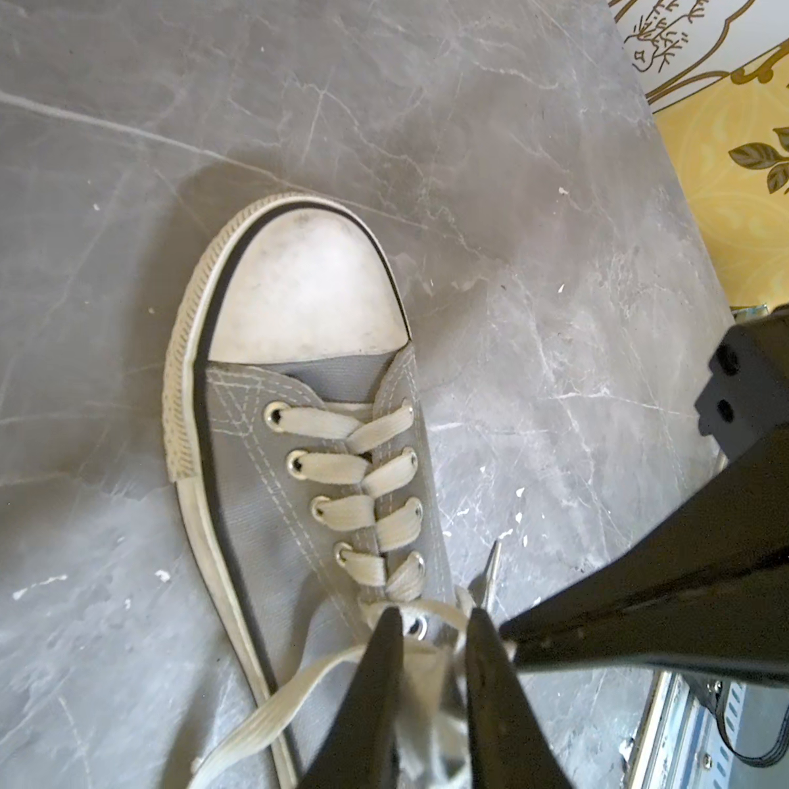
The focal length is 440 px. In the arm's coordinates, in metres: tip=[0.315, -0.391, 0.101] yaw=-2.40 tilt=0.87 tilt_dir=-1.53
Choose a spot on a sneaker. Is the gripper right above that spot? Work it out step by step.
Sneaker: pixel (311, 444)
Spot straight below the gripper: (309, 569)
Error right in the image: about -0.006 m
Error up in the image: about 0.038 m
Image right, in the arm's axes = (cos(yaw), sin(yaw)) = (cos(-2.40), sin(-2.40)) = (-0.737, -0.675)
Image up, in the arm's axes = (-sin(yaw), cos(yaw)) = (0.675, -0.737)
Move = error right * image right + error up * image up = -0.006 * (-0.737, -0.675) + 0.038 * (0.675, -0.737) = (0.030, -0.024) m
Goal = tip + move = (0.315, -0.391) + (0.030, -0.024) = (0.345, -0.415) m
Distance to move = sqrt(0.030^2 + (-0.024)^2) = 0.038 m
Lined up (within 0.02 m)? 0.038 >= 0.02, so no
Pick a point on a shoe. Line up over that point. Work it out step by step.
Shoe: pixel (244, 490)
Spot straight below the gripper: (309, 569)
Error right in the image: about -0.022 m
Error up in the image: about 0.025 m
Image right, in the arm's axes = (cos(yaw), sin(yaw)) = (cos(-2.40), sin(-2.40)) = (-0.737, -0.675)
Image up, in the arm's axes = (-sin(yaw), cos(yaw)) = (0.675, -0.737)
Move = error right * image right + error up * image up = -0.022 * (-0.737, -0.675) + 0.025 * (0.675, -0.737) = (0.033, -0.004) m
Goal = tip + move = (0.315, -0.391) + (0.033, -0.004) = (0.348, -0.395) m
Distance to move = sqrt(0.033^2 + (-0.004)^2) = 0.033 m
Lined up already (within 0.02 m)? 0.033 >= 0.02, so no
